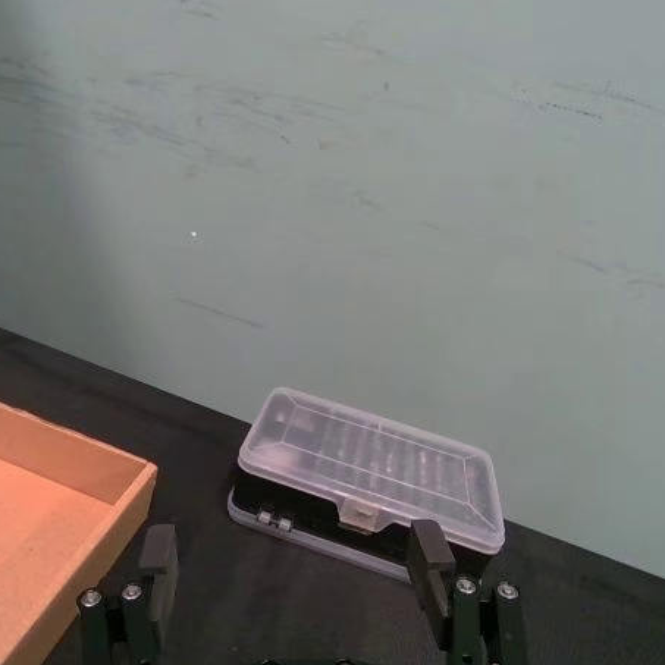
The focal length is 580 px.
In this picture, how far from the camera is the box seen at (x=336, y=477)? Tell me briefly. Approximately 13.4 in.
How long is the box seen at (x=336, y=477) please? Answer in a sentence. It measures roughly 6.1 in.
